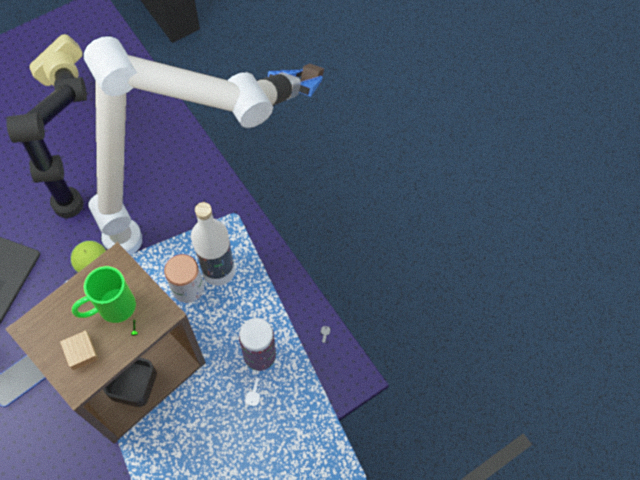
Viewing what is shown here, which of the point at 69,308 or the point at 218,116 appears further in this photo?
the point at 218,116

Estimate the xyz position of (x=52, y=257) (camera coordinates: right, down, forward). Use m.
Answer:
(-0.616, 0.040, 1.757)

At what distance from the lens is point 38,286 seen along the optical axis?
1726 millimetres

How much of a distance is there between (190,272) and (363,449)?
113.5 centimetres

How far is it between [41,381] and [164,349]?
0.877ft

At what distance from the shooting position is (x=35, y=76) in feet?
5.90

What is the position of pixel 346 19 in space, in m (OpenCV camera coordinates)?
(0.113, -0.940, 3.252)

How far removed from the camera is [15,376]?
5.343 ft

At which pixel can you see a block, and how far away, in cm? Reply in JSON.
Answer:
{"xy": [79, 350], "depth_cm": 131.9}

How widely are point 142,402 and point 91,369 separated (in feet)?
0.89

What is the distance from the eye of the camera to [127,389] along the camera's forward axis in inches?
63.35

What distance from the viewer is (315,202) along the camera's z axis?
9.421ft

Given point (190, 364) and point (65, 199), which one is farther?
point (65, 199)

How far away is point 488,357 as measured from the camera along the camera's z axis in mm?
2627

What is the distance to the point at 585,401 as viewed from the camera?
256.8 cm

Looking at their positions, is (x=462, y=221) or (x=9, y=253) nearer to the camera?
(x=9, y=253)

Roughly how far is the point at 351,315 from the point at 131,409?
47.34 inches

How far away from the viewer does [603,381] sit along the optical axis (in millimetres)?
2599

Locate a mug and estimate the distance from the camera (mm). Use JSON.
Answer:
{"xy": [106, 290], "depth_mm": 1378}
